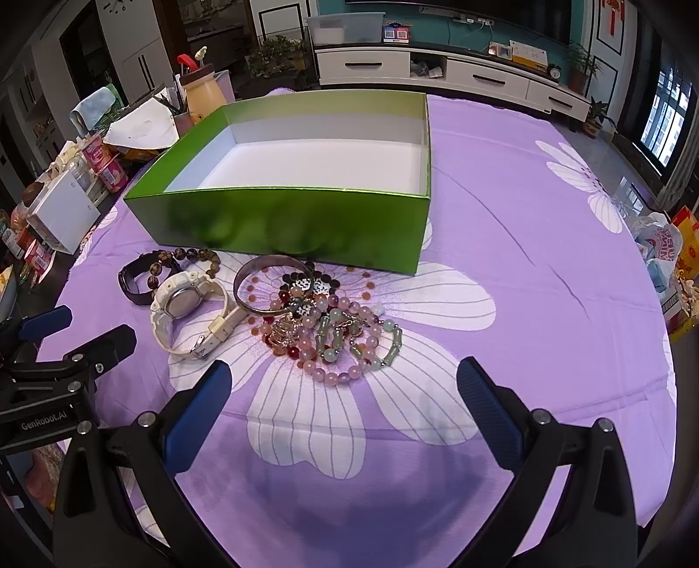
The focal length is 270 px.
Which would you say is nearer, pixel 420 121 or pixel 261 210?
pixel 261 210

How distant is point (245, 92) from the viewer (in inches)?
53.84

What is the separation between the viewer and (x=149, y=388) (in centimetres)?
16.2

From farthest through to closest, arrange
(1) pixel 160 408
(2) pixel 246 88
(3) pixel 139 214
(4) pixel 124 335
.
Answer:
(2) pixel 246 88 > (3) pixel 139 214 > (1) pixel 160 408 > (4) pixel 124 335

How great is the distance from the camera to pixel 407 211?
146 mm

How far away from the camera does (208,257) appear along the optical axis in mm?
223

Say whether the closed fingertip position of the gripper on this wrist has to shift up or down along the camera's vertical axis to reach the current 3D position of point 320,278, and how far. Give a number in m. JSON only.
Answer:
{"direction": "up", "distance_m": 0.041}

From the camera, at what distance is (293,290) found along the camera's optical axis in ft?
0.65

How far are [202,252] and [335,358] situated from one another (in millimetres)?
160

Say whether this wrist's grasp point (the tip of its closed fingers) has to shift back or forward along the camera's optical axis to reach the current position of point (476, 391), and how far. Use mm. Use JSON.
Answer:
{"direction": "back", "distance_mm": 40}

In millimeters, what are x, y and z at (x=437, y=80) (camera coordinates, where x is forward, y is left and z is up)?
(1304, -602, 1334)

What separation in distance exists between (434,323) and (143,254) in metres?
0.28

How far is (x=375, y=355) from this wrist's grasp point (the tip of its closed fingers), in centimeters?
3.7

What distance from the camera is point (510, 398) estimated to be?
0.239 feet

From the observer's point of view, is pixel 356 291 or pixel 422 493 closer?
pixel 422 493

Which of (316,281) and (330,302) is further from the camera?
(316,281)

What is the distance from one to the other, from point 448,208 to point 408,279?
9.4 cm

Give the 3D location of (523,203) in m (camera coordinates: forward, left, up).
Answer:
(0.235, -0.192, 0.088)

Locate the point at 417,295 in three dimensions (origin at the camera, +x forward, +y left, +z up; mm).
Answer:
(189, -52, -8)

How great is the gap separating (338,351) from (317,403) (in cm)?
3.5

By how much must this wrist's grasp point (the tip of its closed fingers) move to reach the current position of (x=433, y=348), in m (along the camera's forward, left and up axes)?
(0.037, -0.056, -0.006)

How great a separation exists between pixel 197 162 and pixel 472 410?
36.9cm

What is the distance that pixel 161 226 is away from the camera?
213 millimetres

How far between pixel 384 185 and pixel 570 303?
0.21 m

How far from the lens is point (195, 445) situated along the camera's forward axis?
7.0 centimetres

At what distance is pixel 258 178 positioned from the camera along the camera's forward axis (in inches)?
11.20

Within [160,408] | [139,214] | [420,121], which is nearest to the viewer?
[160,408]
